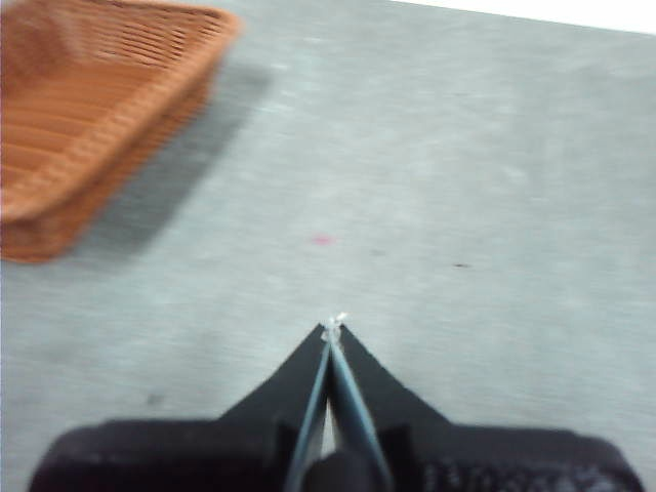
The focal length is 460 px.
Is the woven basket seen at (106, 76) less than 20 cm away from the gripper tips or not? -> no
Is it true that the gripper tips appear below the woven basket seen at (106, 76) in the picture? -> yes
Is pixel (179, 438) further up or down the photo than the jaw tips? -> down
